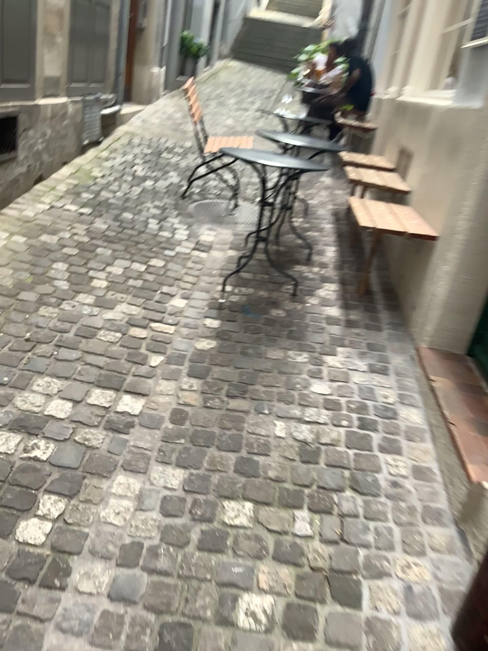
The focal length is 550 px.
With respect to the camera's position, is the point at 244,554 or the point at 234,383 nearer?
the point at 244,554

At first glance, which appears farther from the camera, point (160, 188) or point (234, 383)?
point (160, 188)

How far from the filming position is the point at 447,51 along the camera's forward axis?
4.16 meters

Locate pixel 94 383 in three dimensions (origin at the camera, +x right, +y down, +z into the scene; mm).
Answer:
(-598, 263, 2188)

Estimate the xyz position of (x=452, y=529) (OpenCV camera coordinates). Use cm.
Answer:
(67, 68, 175)

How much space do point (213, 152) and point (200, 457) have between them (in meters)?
3.12

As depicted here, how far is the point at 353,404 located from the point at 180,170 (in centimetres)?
332

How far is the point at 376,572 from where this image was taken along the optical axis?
159 centimetres

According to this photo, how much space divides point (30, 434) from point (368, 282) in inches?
82.9

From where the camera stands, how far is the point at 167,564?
155cm

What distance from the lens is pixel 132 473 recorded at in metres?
1.84

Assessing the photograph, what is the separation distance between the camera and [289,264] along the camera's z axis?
3.51m

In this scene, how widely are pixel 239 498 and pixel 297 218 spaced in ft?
9.64

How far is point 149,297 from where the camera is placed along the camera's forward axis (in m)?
2.88

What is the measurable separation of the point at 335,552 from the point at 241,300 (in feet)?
5.28

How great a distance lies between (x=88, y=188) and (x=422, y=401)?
9.57ft

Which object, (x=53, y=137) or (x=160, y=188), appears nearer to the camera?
(x=53, y=137)

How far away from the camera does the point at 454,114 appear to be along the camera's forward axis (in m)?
2.70

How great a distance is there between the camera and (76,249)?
3.19 metres

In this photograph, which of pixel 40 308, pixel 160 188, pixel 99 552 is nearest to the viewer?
pixel 99 552

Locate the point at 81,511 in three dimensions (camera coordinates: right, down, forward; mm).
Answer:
(-494, 589, 1666)

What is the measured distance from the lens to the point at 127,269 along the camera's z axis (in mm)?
3100

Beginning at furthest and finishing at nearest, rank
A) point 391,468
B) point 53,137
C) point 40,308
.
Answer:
point 53,137
point 40,308
point 391,468
